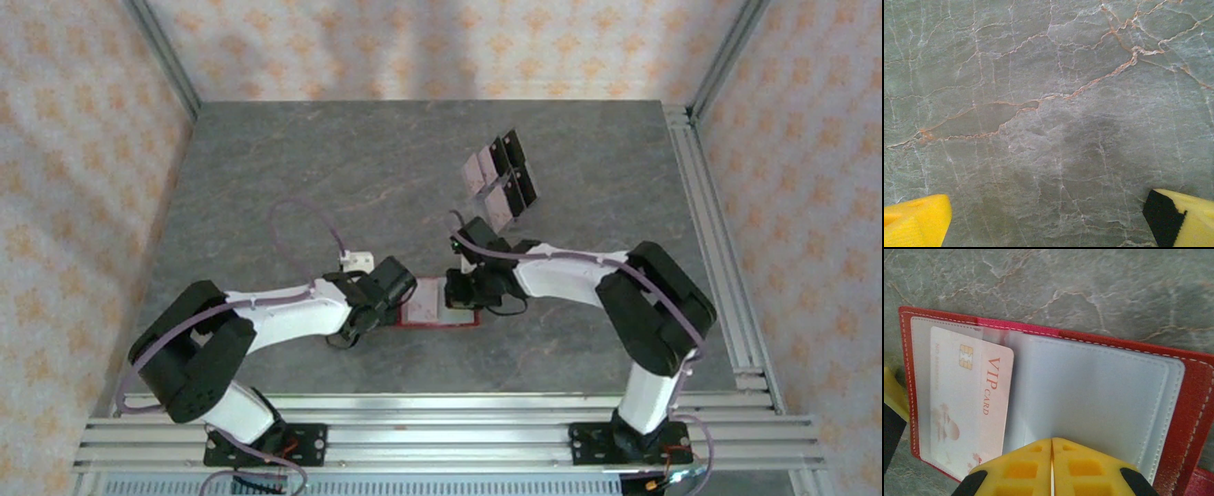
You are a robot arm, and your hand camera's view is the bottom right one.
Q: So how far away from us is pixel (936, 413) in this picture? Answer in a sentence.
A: Relative to the camera, pixel (936, 413) sits at a depth of 12.8 centimeters.
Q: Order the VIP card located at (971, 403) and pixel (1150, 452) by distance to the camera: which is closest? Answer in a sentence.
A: From the camera's viewpoint, the closer of the VIP card located at (971, 403) and pixel (1150, 452) is pixel (1150, 452).
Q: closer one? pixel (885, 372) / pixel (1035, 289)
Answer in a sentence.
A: Weighing pixel (885, 372) against pixel (1035, 289) for camera distance, the nearer is pixel (1035, 289).
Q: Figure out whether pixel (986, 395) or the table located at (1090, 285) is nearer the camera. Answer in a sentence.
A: Measured from the camera, the closer of the table located at (1090, 285) and pixel (986, 395) is the table located at (1090, 285).
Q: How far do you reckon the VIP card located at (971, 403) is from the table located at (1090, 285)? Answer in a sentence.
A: The table located at (1090, 285) lies at a distance from the VIP card located at (971, 403) of about 8.5 centimeters.
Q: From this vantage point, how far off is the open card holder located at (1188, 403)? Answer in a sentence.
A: Relative to the camera, the open card holder located at (1188, 403) sits at a depth of 6.8 centimeters.
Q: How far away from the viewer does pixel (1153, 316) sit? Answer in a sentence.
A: Pixel (1153, 316) lies at roughly 7.0 centimeters from the camera.
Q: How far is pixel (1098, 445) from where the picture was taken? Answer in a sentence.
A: Measured from the camera, pixel (1098, 445) is 8.5 centimeters away.
